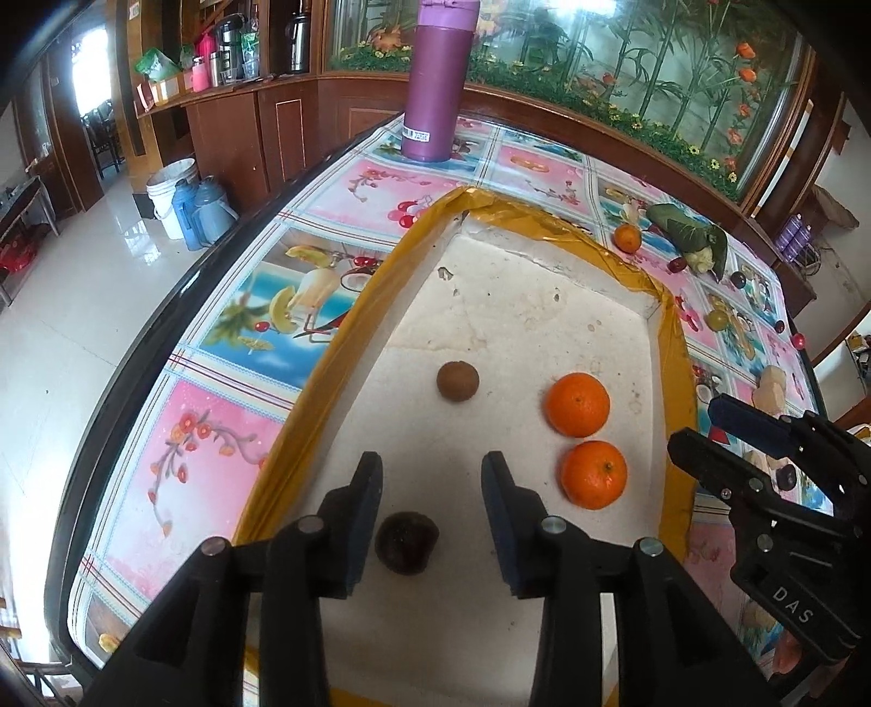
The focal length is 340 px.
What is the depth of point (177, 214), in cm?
107.1
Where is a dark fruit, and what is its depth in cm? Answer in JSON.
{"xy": [405, 544], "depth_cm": 12.0}
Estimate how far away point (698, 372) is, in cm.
22.2
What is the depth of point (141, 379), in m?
0.155
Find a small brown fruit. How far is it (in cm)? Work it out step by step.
Position in the image: (458, 382)
Endpoints: (436, 382), (479, 382)
Apparent span = 479 - 436 = 43 px
Actual span ≈ 2.2 cm
Depth = focal length × actual span / apparent span = 340 × 2.2 / 43 = 17.4 cm
